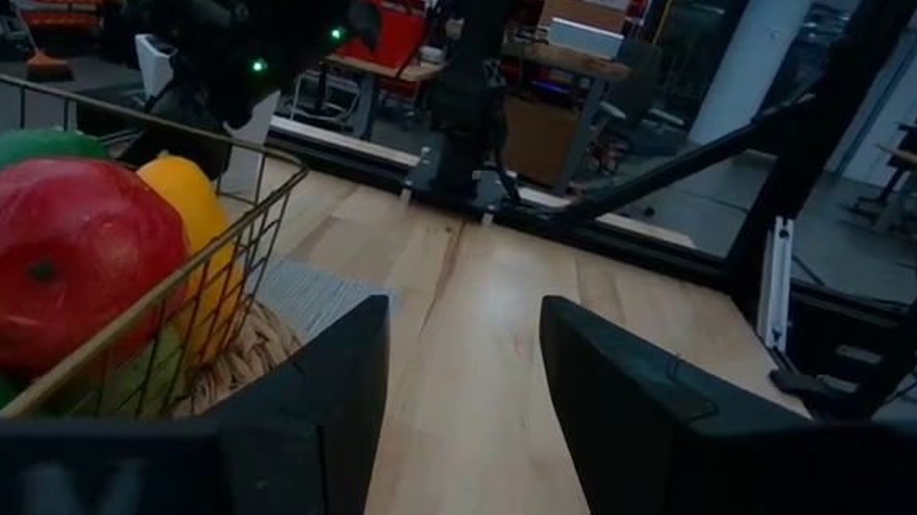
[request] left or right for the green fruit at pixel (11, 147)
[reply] left
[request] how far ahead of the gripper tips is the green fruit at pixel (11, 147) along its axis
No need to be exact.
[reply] around 11cm
